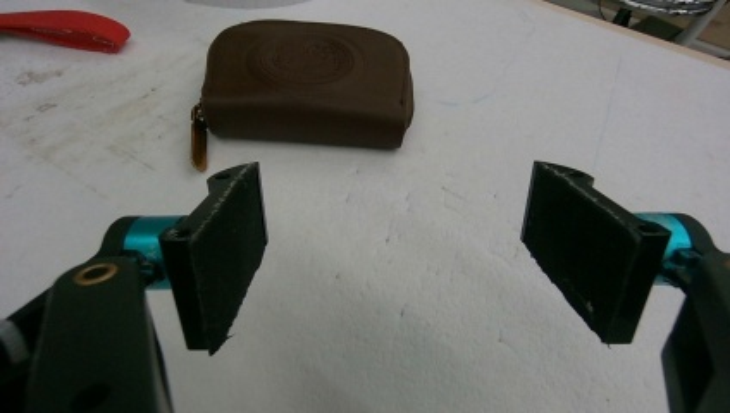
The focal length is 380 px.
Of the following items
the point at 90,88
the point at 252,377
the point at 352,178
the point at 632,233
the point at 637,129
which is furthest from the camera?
the point at 637,129

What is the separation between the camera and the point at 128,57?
0.742 feet

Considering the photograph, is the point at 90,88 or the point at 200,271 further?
the point at 90,88

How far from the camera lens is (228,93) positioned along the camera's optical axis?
17.2cm

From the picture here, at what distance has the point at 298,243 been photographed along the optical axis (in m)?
0.155

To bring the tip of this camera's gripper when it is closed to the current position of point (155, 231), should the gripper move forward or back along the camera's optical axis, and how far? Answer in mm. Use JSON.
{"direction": "back", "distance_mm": 30}

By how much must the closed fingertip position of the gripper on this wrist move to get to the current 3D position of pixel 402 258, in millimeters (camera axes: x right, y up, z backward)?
(7, -15, -43)

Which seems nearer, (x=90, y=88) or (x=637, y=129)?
(x=90, y=88)

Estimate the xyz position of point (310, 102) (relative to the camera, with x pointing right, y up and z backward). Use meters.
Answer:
(-0.025, 0.049, -0.175)

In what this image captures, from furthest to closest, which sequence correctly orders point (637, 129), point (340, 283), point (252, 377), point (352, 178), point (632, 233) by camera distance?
point (637, 129) → point (352, 178) → point (340, 283) → point (252, 377) → point (632, 233)

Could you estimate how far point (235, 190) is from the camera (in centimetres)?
9.2

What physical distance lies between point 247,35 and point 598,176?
20.4cm

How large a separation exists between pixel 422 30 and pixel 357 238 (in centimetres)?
20.1

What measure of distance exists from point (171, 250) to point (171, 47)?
0.713ft

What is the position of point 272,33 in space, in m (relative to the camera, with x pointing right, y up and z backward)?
(-0.050, 0.095, -0.205)

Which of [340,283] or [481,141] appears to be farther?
[481,141]

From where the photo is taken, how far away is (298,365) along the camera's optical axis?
125mm

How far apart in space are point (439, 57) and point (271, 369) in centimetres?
22.7

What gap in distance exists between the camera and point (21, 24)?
217 millimetres

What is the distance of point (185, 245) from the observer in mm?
71

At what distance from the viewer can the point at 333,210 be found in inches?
6.61

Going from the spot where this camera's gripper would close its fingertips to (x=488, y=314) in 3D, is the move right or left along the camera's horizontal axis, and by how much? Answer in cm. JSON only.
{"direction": "right", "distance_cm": 3.9}

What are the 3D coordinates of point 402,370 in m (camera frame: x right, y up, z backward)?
(0.013, -0.056, -0.127)

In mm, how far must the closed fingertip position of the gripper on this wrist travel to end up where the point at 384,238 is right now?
50

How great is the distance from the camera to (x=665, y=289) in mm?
159

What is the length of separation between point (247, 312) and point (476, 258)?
9.4 cm
